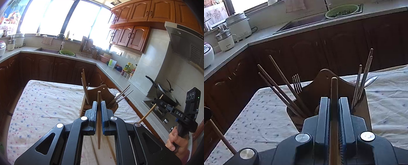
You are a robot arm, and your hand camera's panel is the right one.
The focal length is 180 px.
In this picture, how far from the camera is the spot at pixel (354,70)? Use m. Roughly is fine. Answer in JSON.
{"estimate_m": 1.5}

How far back from the spot at pixel (271,159) is the spot at pixel (315,30) along the optical axis? Use m. Roughly is fine. Answer in JSON.
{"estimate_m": 1.3}

Please tell me the depth of the spot at pixel (249,74) as seen from the camera. Use m. Roughly is fine. Answer in JSON.
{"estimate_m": 1.6}

What's the z-distance of the spot at pixel (360,2) from the camera? Use m. Roughly is fine. Answer in JSON.
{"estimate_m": 1.6}

Find the depth of the spot at pixel (297,90). Use m. Roughly is fine. Answer in JSON.
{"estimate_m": 0.4}

